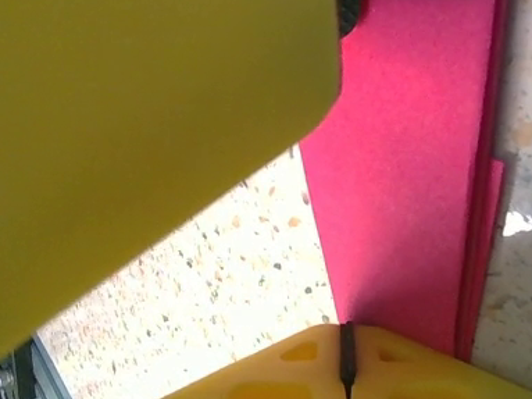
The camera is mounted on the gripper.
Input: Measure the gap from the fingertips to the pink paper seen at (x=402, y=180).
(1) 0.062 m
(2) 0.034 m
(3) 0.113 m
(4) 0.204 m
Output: (2) 0.034 m
